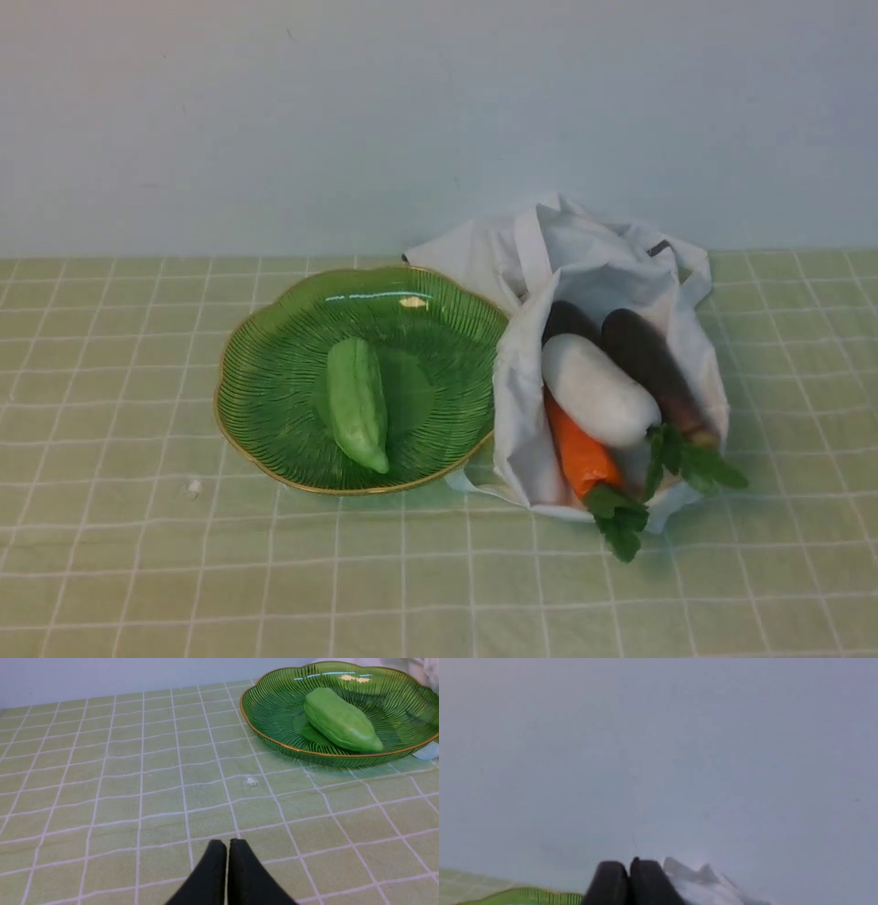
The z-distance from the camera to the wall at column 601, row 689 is 50 centimetres.
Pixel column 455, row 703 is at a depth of 54 centimetres.
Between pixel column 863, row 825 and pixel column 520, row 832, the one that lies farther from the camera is pixel column 520, row 832.
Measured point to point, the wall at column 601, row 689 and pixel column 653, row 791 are 11 centimetres apart.
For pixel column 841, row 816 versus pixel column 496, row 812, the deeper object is pixel column 496, row 812.
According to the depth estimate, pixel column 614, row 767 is 53 centimetres from the camera.
